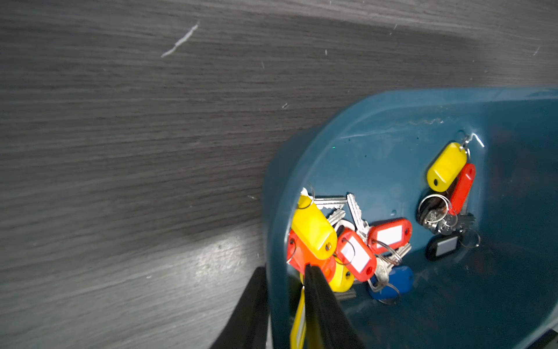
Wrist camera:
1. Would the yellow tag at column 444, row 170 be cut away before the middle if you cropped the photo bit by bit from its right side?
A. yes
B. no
A
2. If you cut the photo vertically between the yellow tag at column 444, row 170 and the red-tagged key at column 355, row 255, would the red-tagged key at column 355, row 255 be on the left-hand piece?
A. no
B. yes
B
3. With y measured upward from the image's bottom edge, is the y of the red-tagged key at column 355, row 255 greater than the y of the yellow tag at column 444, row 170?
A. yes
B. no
B
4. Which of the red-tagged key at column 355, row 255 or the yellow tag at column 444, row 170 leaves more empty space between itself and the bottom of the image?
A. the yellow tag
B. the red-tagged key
A
